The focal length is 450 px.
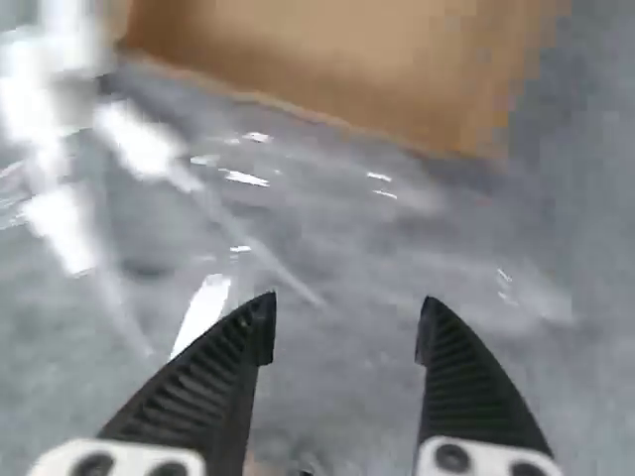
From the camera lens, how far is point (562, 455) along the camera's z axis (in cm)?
26.5

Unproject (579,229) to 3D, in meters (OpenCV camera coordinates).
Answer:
(0.133, -0.005, 0.235)

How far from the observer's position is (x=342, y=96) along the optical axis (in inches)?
8.70

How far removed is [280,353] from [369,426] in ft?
0.22

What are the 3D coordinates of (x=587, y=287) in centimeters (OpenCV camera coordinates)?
(14.1, 2.6, 24.2)

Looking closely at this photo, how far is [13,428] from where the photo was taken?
25.6 cm

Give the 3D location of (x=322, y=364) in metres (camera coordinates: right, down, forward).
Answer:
(-0.002, 0.070, 0.250)

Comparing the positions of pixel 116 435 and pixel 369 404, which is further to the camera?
pixel 369 404

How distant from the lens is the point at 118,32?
0.21 m

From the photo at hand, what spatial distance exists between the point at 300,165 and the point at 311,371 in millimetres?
115

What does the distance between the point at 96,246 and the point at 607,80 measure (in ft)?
0.89

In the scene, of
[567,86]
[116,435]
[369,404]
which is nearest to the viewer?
[116,435]

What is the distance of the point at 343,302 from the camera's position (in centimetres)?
24.3

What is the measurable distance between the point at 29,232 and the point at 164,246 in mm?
69

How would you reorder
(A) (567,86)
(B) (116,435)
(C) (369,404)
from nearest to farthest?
(B) (116,435) < (A) (567,86) < (C) (369,404)

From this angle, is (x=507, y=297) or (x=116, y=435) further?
(x=507, y=297)

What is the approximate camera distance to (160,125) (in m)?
0.23

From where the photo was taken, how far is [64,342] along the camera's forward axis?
0.807 ft

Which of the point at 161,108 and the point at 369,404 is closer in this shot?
the point at 161,108

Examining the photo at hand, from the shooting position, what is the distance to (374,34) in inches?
8.52

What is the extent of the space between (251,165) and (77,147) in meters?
0.09

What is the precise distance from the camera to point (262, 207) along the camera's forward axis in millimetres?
231

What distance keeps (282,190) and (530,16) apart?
14.5 centimetres
